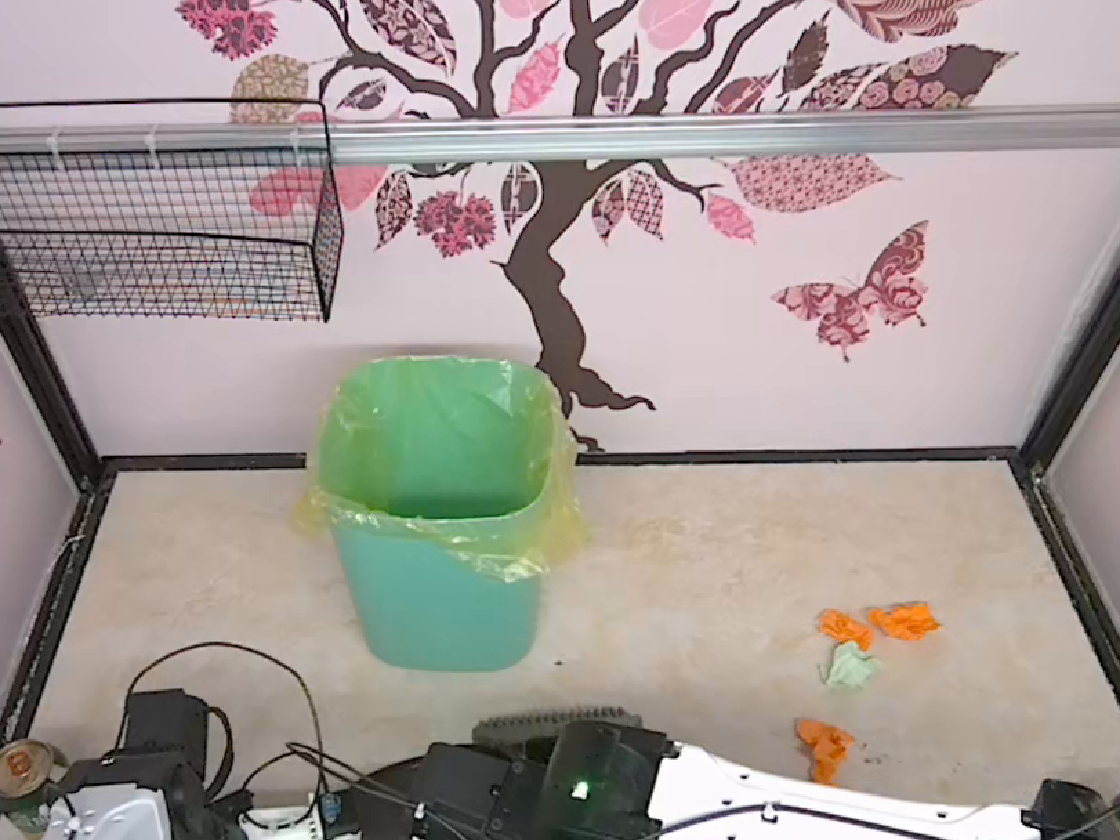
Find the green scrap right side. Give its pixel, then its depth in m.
(850, 666), 1.032 m
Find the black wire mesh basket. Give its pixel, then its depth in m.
(36, 207), 0.954 m
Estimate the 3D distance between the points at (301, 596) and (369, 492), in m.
0.17
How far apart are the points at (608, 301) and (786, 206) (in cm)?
21.3
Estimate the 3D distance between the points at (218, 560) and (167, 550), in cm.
5.9
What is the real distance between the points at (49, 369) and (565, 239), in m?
0.59
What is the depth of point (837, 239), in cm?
106.6
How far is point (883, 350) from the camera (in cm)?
118.3
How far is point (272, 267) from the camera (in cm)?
85.8
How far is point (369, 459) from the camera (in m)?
0.98
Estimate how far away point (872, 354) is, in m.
1.18
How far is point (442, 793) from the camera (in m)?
0.56
